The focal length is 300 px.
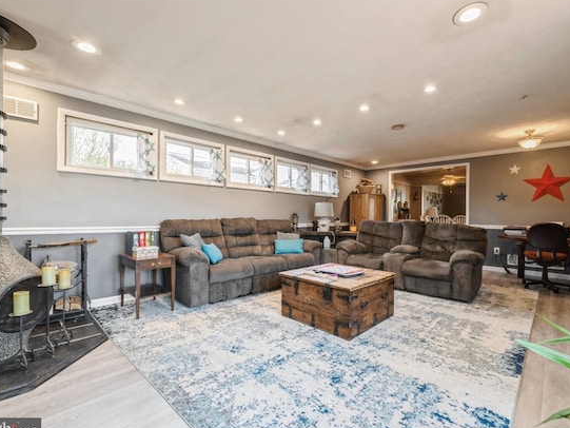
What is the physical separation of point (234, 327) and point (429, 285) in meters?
2.60

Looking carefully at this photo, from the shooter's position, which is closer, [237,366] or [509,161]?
[237,366]

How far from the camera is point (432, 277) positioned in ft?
12.3

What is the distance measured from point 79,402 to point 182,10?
2.60 meters

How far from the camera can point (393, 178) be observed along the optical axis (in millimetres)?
7722

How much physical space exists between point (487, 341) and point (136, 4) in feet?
12.4

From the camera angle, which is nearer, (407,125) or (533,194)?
(407,125)

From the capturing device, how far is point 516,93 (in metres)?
3.06

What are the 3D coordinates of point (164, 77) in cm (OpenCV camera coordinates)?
(-121, -139, 313)

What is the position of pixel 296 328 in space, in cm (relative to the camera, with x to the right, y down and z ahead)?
(12, 110, 283)

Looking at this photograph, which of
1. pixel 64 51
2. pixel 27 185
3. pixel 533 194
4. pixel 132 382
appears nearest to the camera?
pixel 132 382

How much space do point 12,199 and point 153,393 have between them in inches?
105

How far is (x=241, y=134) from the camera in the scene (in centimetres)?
510

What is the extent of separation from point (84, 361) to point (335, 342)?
6.40ft

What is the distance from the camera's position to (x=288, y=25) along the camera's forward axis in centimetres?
221

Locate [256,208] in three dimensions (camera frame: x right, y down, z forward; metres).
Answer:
(-0.49, -0.10, 5.37)

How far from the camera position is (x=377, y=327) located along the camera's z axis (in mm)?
2816

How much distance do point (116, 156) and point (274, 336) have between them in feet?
9.77

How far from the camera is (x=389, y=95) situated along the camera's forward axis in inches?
129

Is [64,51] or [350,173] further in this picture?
[350,173]

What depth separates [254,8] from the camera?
2.06 meters

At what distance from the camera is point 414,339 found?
99.0 inches

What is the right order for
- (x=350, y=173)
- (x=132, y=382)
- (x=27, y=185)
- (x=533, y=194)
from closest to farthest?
(x=132, y=382) → (x=27, y=185) → (x=533, y=194) → (x=350, y=173)
